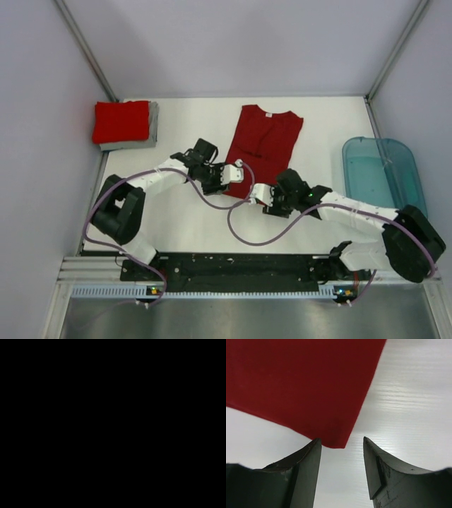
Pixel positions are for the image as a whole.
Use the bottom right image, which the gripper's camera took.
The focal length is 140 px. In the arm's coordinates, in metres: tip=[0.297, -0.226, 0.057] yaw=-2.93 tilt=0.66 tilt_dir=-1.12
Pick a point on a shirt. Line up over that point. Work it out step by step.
Shirt: at (296, 385)
Going straight down, the gripper lands at: (346, 431)
Error right in the image ≈ -0.062 m
Error up in the image ≈ 0.060 m
Image right, in the arm's axes = (cos(yaw), sin(yaw)) = (cos(-2.93), sin(-2.93)) = (-0.978, -0.210)
Image up, in the arm's axes = (-sin(yaw), cos(yaw)) = (0.210, -0.978)
Move = error right × image right + error up × image up = -0.062 × (-0.978, -0.210) + 0.060 × (0.210, -0.978) = (0.073, -0.046) m
New position = tip + move = (0.297, -0.226) + (0.073, -0.046) = (0.370, -0.272) m
Distance to move = √(0.073² + (-0.046)²) = 0.086 m
Lined up before the move (within 0.02 m)? 0.086 ≥ 0.02, so no
